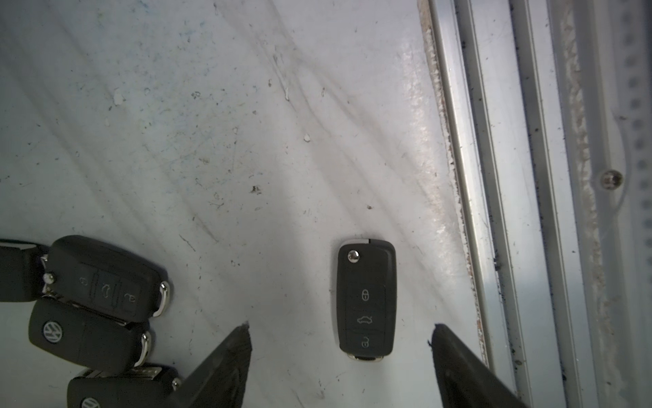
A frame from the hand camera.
Determine the displacement, expressed in the gripper frame, that brings the fingertips to the black flip car key at (365, 257). Use inches.
Approximately 0.6 inches to the right, 0.4 inches up and 1.3 inches forward.
